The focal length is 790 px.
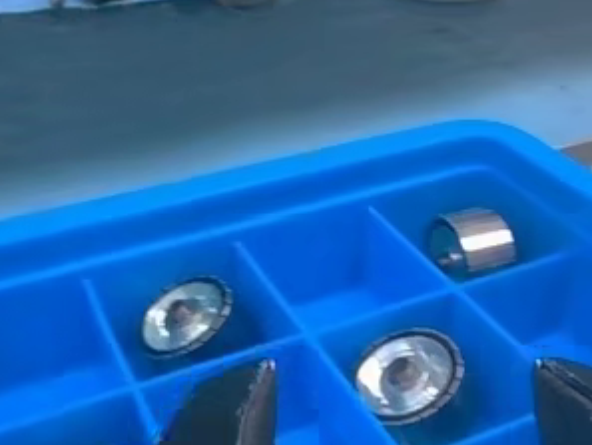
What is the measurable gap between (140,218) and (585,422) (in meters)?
0.193

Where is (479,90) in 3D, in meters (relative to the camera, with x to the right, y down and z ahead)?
(0.110, -0.078, 0.479)

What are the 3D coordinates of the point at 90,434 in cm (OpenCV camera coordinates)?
(-5.5, 5.7, 20.7)

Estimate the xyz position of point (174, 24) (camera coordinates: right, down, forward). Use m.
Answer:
(-0.087, -0.141, 0.587)

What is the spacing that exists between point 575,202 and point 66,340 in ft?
0.567

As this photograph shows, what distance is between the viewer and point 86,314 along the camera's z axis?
0.247 m

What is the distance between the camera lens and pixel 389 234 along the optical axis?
0.894 feet

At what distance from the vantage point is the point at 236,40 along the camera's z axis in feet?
1.831

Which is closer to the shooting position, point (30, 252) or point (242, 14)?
point (30, 252)

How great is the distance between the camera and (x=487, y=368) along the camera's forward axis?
9.03 inches

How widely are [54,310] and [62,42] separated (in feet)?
1.188

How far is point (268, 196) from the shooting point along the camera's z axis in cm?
27.1

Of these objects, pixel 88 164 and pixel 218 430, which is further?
pixel 88 164

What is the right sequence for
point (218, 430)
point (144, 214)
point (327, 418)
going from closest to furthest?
point (218, 430) → point (327, 418) → point (144, 214)

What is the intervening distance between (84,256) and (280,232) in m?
0.065

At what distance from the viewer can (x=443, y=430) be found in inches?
8.61

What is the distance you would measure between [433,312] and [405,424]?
4.2 cm

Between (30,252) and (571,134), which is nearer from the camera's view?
(30,252)

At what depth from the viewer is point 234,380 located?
0.305ft

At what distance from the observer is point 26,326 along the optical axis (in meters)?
0.240

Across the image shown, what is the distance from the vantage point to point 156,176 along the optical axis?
39.2cm

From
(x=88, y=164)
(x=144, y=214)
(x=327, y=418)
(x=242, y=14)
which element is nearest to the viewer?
(x=327, y=418)

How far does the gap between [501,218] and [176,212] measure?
114 mm
